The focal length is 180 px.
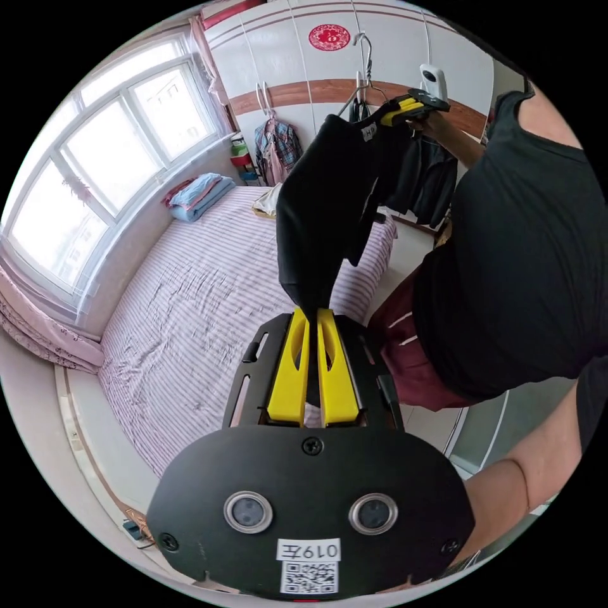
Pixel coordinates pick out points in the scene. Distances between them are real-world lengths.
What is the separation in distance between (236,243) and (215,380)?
3.336 feet

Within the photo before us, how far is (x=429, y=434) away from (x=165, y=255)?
9.938 ft

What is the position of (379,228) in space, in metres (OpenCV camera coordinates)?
(0.523, -0.585, 1.180)

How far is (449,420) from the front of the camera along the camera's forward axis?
1124 mm

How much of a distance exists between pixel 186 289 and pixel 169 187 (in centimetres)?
143.7

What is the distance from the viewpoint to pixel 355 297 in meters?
1.018

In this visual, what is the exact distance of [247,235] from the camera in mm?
1324

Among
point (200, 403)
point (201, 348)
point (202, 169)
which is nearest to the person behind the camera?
point (200, 403)

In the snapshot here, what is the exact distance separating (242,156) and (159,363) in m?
2.746

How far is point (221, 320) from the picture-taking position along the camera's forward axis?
108.1 cm

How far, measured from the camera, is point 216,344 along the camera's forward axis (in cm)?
102.8

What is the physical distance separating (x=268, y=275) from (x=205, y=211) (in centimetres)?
123.3

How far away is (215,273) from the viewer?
4.025ft

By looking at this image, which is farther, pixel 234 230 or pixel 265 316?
pixel 234 230

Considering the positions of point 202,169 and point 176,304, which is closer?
point 176,304

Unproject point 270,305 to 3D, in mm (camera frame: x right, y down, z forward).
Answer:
(-229, -20, 1073)

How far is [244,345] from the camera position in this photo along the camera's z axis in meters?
1.004

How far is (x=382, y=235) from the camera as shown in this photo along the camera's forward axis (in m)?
1.161

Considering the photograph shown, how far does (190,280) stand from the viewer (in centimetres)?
124.0

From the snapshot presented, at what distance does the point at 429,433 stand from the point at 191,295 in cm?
229.2

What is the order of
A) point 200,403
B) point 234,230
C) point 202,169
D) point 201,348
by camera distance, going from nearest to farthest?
point 200,403 → point 201,348 → point 234,230 → point 202,169

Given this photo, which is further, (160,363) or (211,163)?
(211,163)

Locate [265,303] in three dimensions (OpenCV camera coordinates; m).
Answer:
(-0.258, -0.032, 1.080)
